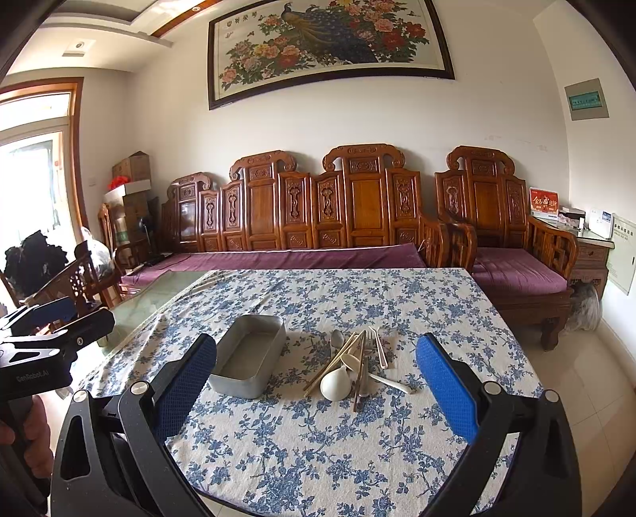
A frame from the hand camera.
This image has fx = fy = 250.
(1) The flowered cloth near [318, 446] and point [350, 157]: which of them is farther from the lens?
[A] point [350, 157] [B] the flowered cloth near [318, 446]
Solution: A
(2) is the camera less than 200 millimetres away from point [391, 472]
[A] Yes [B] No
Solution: B
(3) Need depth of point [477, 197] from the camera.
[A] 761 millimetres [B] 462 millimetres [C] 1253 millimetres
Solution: C
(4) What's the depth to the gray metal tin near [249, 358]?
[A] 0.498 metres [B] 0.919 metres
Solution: A
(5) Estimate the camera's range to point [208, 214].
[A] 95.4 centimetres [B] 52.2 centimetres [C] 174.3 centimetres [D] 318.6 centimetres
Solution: C
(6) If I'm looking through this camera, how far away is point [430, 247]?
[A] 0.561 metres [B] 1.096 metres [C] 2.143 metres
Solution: B
